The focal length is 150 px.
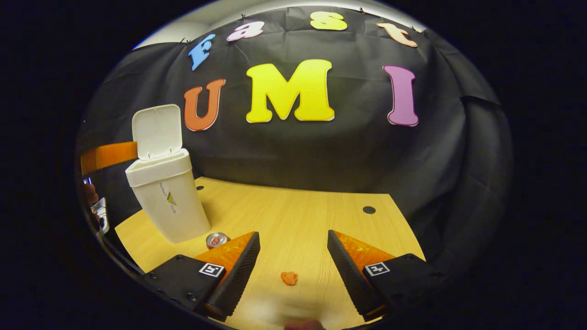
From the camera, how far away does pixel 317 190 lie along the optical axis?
0.680m

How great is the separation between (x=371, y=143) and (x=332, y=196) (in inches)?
12.56

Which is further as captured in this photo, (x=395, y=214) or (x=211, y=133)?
(x=211, y=133)

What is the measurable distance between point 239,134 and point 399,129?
0.682m

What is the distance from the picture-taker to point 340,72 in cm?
42.1

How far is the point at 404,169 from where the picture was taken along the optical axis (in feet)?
1.710

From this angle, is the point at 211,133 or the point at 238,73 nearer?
the point at 238,73

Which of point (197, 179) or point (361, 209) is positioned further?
point (197, 179)

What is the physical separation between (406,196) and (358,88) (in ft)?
2.006

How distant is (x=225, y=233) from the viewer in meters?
0.404

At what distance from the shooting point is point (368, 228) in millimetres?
422

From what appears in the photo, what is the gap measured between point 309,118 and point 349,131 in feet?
0.530

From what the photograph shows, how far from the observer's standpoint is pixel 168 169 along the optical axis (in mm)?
260

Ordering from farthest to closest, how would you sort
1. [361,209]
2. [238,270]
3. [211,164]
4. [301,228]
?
[211,164] > [361,209] > [301,228] > [238,270]

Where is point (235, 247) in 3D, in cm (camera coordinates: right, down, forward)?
(-5.1, 7.8, 10.4)

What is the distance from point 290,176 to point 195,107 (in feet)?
2.159

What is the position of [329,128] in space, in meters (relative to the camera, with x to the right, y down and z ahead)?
(0.134, -0.175, 0.520)

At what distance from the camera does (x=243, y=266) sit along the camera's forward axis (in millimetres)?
82

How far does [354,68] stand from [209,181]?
0.991 meters

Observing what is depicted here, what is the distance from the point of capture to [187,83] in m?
0.527

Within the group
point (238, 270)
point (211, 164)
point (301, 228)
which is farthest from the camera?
point (211, 164)

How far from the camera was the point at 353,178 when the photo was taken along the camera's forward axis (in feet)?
1.994

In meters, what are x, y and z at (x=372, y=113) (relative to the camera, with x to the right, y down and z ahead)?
(0.295, -0.240, 0.457)
